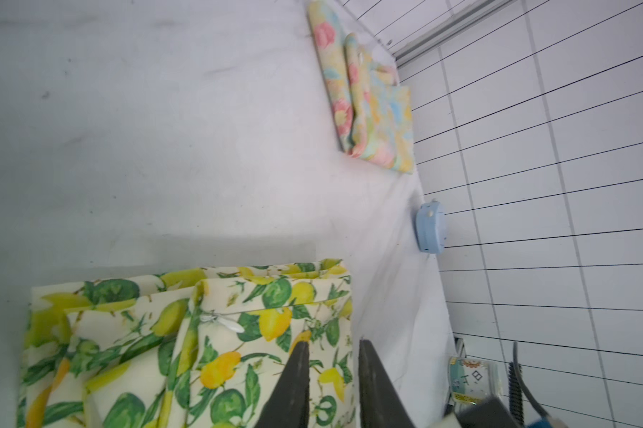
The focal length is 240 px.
the cloth at (169,350) range from camera ... 0.122 meters
the cloth at (169,350) left-right relation to gripper ... left
